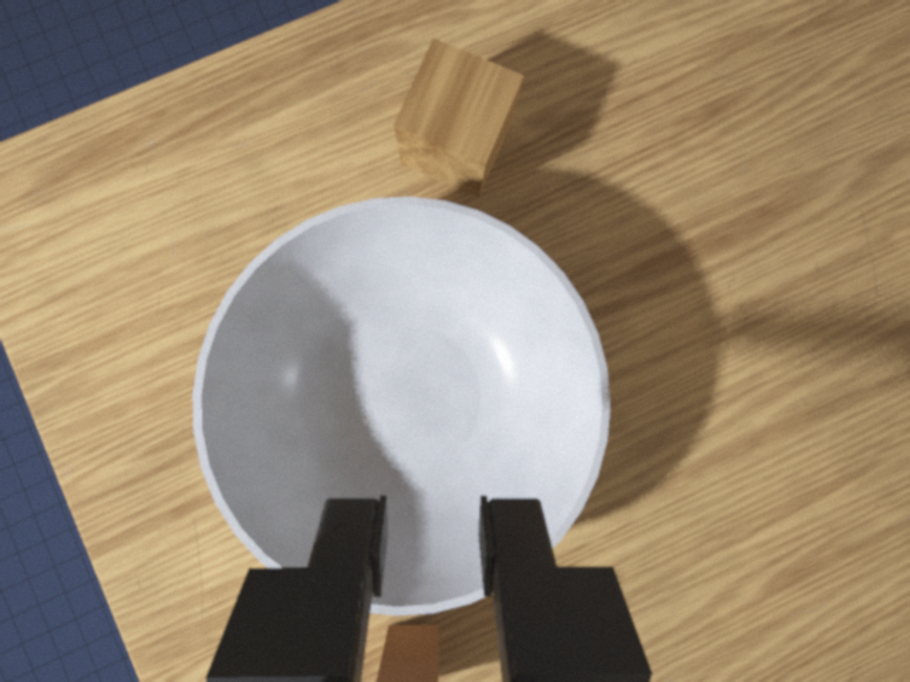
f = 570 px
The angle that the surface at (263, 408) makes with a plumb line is 39 degrees.
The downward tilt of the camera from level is 85 degrees.
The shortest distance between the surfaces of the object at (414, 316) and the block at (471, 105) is 0.9 inches.
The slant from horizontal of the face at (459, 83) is 0 degrees.
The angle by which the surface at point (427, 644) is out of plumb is 0 degrees.
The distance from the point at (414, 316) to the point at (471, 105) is 3.6 inches.
